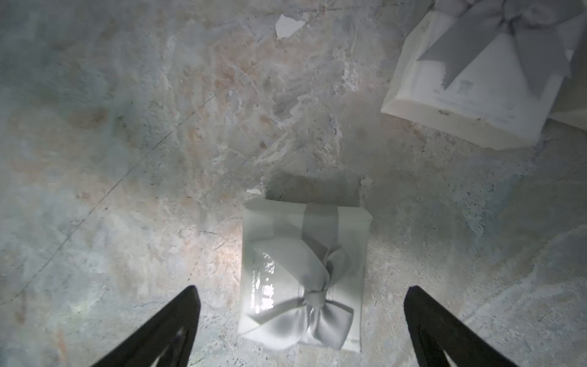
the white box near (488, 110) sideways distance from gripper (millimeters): 96 to the right
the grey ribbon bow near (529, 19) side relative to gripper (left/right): right
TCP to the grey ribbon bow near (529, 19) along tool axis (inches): 2.4
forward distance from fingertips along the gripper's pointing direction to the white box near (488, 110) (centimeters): 4.8
